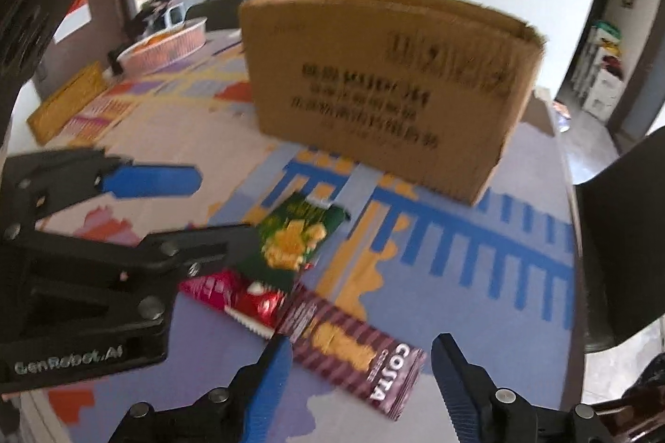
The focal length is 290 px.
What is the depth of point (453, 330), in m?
0.182
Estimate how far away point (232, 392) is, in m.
0.074
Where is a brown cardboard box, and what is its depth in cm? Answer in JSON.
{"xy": [416, 84], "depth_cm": 16.5}
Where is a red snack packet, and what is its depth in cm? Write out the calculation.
Pixel: (358, 358)
Edge pixels: (330, 382), (363, 321)
Apparent size = √((363 - 330)² + (382 - 321)²) = 69 px
Real size ≈ 4.1 cm
Depth = focal length · real size / apparent size = 290 · 4.1 / 69 = 17.2 cm
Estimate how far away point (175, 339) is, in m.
0.166
